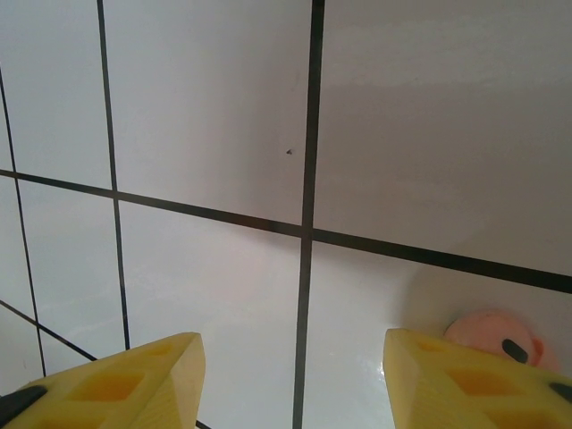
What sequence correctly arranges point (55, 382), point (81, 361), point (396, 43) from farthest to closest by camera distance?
point (81, 361) → point (396, 43) → point (55, 382)

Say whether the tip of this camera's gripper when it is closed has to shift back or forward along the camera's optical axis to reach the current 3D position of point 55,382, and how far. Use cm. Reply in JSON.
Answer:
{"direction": "back", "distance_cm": 2.8}

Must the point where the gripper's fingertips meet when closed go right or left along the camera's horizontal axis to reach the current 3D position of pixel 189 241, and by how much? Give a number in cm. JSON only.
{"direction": "left", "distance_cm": 4.0}

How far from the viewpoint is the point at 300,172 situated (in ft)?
0.356

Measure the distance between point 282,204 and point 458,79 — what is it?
59 mm

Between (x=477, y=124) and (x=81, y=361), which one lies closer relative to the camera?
(x=477, y=124)

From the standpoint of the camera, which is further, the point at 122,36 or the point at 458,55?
the point at 122,36

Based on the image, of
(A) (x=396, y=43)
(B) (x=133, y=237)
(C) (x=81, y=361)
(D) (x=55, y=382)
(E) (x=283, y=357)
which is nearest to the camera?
(D) (x=55, y=382)

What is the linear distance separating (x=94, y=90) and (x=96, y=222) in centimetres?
6.2

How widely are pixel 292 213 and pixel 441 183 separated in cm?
4.5

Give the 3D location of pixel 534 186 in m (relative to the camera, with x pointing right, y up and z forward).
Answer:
(0.056, 0.007, 0.078)

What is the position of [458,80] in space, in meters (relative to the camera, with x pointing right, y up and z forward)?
(0.040, 0.032, 0.082)

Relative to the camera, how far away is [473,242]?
0.284ft

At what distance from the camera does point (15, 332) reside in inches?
10.19

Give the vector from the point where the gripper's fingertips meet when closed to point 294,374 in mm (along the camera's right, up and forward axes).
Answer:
(1, -21, 32)

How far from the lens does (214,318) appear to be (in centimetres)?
14.1

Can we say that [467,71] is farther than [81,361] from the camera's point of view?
No

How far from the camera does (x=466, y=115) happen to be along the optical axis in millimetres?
82

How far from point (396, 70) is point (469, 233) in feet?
0.147

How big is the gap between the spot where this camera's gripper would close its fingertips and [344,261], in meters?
0.030

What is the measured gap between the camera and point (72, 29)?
0.509ft

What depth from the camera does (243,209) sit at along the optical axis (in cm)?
12.3

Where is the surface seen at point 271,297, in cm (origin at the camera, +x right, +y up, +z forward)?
(-0.5, -2.8, 12.4)

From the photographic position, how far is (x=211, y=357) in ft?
0.482

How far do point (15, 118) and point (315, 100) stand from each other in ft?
0.622

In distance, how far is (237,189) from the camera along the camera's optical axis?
0.123 metres
